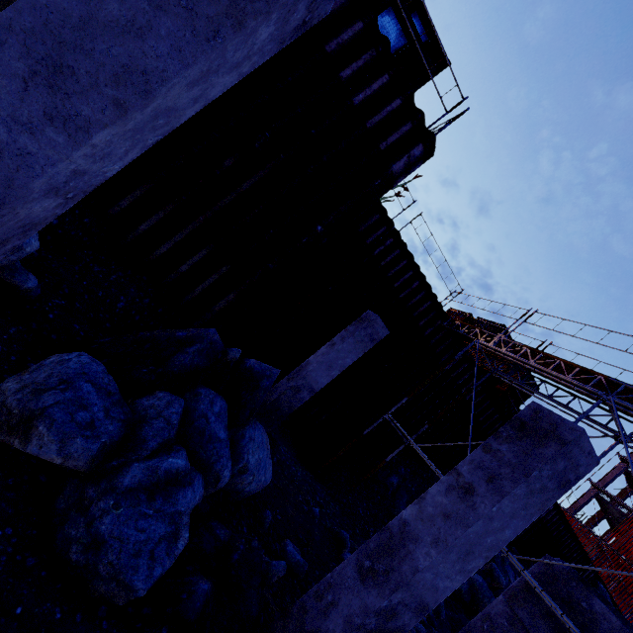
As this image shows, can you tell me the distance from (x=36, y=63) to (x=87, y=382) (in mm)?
2621

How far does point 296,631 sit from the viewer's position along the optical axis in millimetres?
3436

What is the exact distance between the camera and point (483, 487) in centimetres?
343

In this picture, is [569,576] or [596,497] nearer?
[569,576]

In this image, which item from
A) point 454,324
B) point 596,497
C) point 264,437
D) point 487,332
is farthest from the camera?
point 596,497

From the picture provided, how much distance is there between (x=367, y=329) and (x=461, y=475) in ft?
15.1

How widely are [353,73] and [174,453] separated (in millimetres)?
7217

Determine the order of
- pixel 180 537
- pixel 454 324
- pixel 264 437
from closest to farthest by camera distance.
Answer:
pixel 180 537, pixel 264 437, pixel 454 324

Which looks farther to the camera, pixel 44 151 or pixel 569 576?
pixel 569 576

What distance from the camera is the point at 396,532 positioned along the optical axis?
11.8 feet

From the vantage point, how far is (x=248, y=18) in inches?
68.6

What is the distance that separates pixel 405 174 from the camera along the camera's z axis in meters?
7.18

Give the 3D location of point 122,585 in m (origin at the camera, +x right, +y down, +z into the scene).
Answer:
(-1.59, 2.20, 2.59)

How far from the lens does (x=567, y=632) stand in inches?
244

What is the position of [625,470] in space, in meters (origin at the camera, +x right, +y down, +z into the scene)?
(31.83, 15.84, 32.59)

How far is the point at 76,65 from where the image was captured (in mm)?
1613

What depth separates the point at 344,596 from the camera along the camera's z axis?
3412 mm

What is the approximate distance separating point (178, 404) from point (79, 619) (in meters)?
1.85

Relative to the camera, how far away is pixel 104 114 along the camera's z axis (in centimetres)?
169

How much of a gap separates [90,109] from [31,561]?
3.30 m

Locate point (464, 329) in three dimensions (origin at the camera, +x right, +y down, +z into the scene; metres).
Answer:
(5.46, 0.49, 11.68)

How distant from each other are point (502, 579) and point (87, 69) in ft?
63.9

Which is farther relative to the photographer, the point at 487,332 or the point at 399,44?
the point at 487,332
